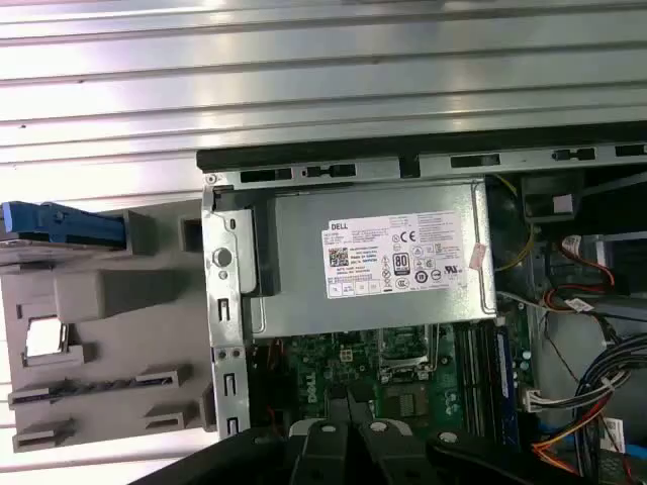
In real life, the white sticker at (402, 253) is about 3 inches long.
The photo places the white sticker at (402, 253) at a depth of 9 inches.
